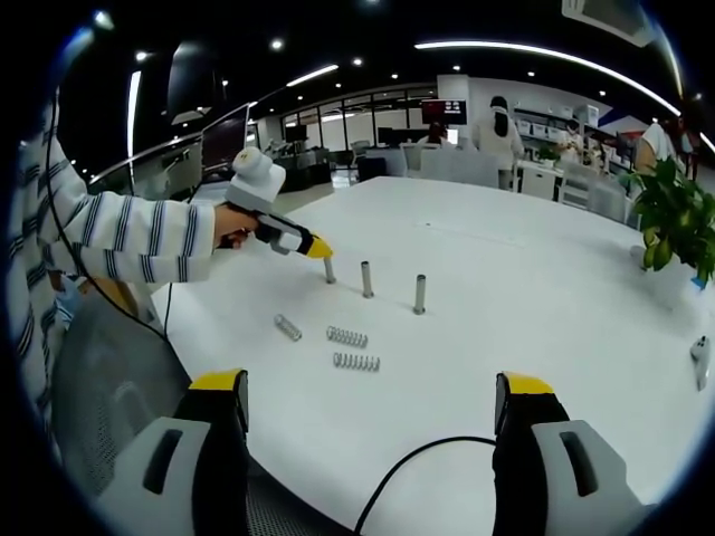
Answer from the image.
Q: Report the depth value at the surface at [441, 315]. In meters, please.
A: Approximately 0.311 m.
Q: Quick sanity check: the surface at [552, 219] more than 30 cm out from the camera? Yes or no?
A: yes
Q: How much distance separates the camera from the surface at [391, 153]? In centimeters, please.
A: Roughly 429.2 cm.
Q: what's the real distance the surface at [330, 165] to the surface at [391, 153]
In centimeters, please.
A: Close to 144.6 cm.
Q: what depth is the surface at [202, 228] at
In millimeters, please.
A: Approximately 233 mm.
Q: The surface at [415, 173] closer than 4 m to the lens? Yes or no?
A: yes
